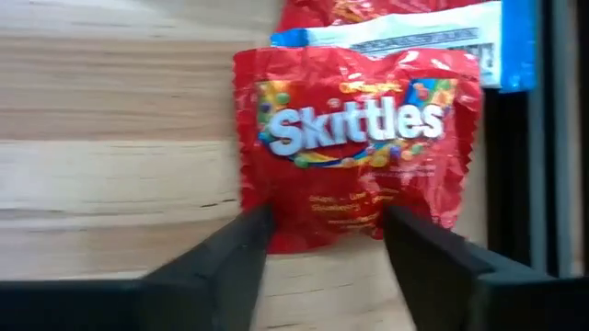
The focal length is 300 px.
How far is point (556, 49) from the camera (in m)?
0.11
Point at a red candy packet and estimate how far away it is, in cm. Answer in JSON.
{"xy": [356, 123], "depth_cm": 8.5}
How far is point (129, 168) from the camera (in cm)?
9.4
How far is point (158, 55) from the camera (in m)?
0.10
